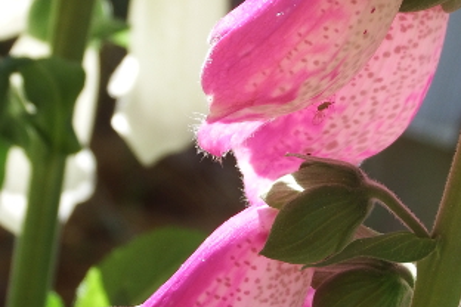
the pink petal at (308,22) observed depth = 21.6 cm
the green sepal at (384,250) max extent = 1.7 cm
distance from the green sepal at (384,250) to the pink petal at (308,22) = 3.3 cm
